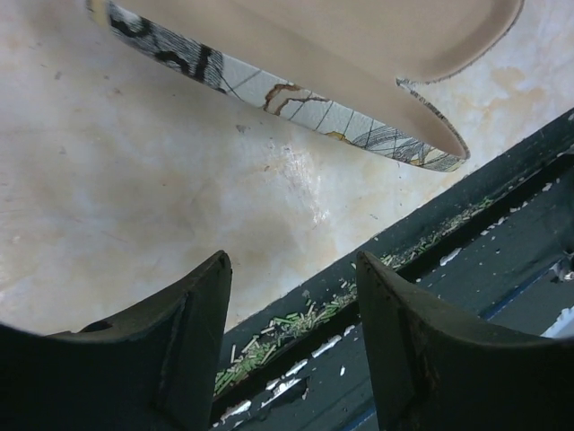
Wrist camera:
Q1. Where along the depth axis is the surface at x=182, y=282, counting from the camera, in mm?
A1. About 109 mm.

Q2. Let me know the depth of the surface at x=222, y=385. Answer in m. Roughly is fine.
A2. 0.20 m from the camera.

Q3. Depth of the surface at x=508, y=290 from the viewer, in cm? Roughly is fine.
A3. The depth is 25 cm.

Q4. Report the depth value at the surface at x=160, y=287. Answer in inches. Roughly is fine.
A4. Its depth is about 6 in.

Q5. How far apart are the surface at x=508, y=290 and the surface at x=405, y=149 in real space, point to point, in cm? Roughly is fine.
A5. About 18 cm, straight-line.

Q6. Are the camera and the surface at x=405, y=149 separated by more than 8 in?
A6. Nope

